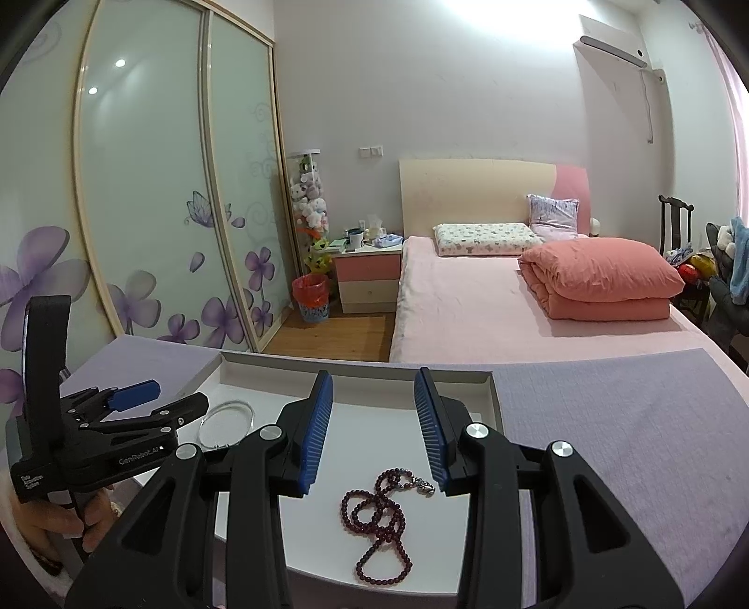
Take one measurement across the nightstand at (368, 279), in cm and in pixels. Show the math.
Physical size: about 46.2 cm
Opposite edges: (367, 245), (370, 312)
Size in the image = sqrt((370 - 367)^2 + (312 - 245)^2) = 67 px
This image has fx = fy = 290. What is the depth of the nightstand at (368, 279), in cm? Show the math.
Distance from the camera = focal length * physical size / size in the image = 290 * 46.2 / 67 = 200.0 cm
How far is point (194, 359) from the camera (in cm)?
37.8
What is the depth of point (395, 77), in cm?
157.7
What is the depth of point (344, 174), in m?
1.949
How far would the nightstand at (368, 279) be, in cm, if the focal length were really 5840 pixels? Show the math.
Distance from the camera = focal length * physical size / size in the image = 5840 * 46.2 / 67 = 4027.0 cm
